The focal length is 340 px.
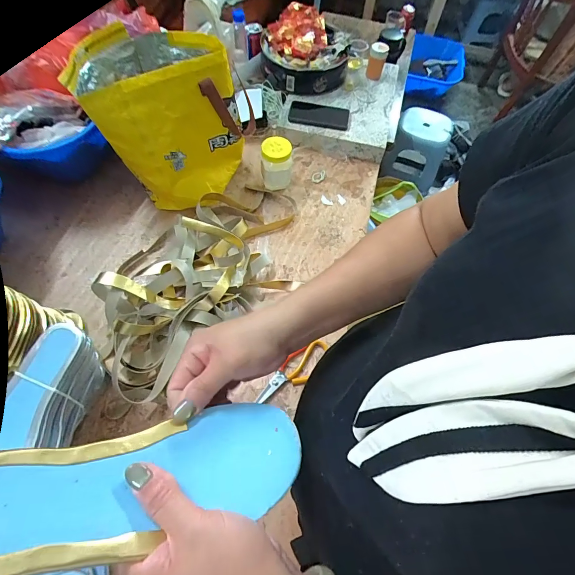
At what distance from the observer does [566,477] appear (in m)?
0.113

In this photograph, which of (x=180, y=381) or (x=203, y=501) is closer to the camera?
(x=203, y=501)

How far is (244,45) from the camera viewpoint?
1.059 meters

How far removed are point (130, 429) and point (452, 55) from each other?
2834 mm

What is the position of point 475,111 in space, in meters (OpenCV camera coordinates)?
(1.223, -1.145, 2.192)

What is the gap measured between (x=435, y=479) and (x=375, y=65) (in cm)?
115.6

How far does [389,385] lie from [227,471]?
6.08 inches

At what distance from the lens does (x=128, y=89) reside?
24.18 inches

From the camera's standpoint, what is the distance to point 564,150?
172 mm

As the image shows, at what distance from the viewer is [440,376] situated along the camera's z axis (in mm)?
150

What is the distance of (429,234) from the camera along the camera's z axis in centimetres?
34.7

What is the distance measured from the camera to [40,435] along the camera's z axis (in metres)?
0.458

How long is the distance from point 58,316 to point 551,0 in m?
2.616

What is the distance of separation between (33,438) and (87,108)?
1.780 ft

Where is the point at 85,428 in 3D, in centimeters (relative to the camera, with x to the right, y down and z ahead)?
(-35.5, 24.8, 59.3)

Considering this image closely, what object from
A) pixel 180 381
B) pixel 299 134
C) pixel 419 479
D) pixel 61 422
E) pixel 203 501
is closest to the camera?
pixel 419 479

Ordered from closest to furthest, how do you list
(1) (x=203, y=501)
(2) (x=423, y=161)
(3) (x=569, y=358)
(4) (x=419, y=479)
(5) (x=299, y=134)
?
(3) (x=569, y=358)
(4) (x=419, y=479)
(1) (x=203, y=501)
(5) (x=299, y=134)
(2) (x=423, y=161)

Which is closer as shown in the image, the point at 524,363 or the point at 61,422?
the point at 524,363

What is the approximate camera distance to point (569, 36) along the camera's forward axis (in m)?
1.659

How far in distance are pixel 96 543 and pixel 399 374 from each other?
0.197m

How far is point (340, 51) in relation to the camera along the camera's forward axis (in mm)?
949

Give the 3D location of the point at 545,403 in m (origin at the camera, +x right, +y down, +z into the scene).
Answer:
(0.093, 0.042, 0.122)

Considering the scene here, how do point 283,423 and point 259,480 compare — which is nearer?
point 259,480
